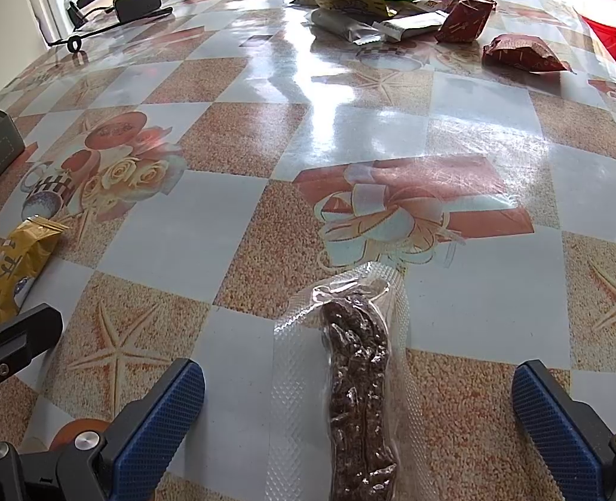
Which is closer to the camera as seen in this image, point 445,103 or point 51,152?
point 445,103

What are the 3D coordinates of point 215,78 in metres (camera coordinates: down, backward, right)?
(-0.119, -0.233, -0.067)

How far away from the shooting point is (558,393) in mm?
74

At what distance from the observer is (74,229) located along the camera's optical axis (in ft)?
0.540

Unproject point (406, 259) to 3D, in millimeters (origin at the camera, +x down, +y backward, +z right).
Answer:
(3, -132, 36)

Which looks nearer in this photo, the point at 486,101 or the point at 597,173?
the point at 597,173

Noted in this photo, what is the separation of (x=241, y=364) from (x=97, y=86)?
29.0 centimetres

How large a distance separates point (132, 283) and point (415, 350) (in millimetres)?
112

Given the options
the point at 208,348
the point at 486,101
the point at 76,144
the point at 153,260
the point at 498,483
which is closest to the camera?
the point at 498,483

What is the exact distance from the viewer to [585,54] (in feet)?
0.765

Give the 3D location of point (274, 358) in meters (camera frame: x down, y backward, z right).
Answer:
(0.035, -0.117, -0.011)

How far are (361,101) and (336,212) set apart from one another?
8.4 centimetres

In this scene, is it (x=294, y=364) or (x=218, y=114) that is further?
(x=218, y=114)

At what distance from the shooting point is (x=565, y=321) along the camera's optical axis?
10.8cm

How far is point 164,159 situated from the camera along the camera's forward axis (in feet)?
0.603

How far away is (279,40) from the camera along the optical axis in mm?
260

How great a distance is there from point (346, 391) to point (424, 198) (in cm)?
9.0

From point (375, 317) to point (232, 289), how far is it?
5.7cm

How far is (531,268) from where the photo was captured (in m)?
0.123

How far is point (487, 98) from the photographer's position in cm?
18.9

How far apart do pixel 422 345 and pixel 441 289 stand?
0.023 m

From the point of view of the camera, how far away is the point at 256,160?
0.172m

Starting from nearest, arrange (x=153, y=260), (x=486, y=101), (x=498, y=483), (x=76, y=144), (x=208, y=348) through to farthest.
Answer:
(x=498, y=483)
(x=208, y=348)
(x=153, y=260)
(x=486, y=101)
(x=76, y=144)
